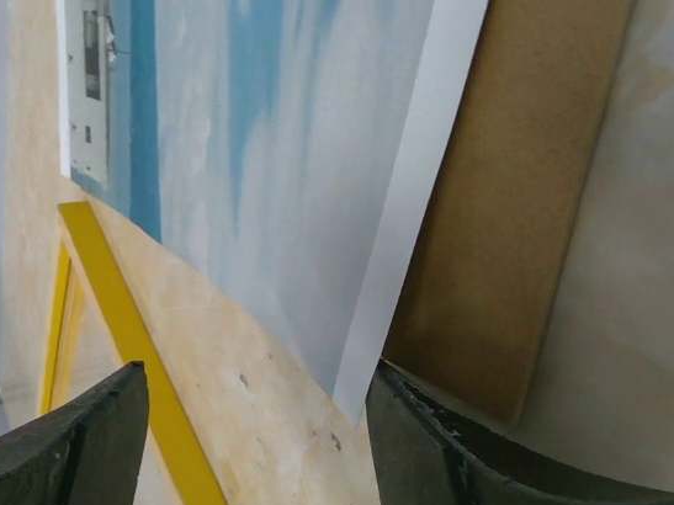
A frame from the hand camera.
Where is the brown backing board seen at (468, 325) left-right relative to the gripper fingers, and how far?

51 millimeters right to line up with the brown backing board seen at (468, 325).

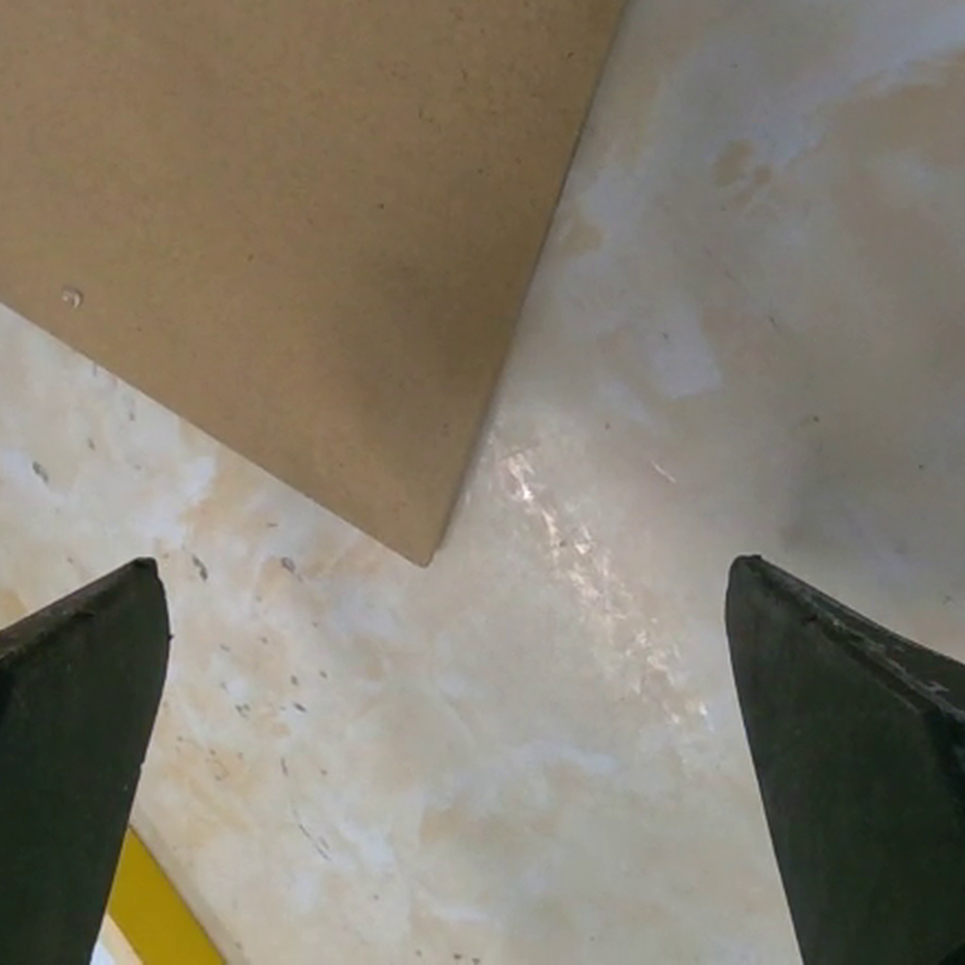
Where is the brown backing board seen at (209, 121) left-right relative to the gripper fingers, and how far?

47 millimeters left to line up with the brown backing board seen at (209, 121).

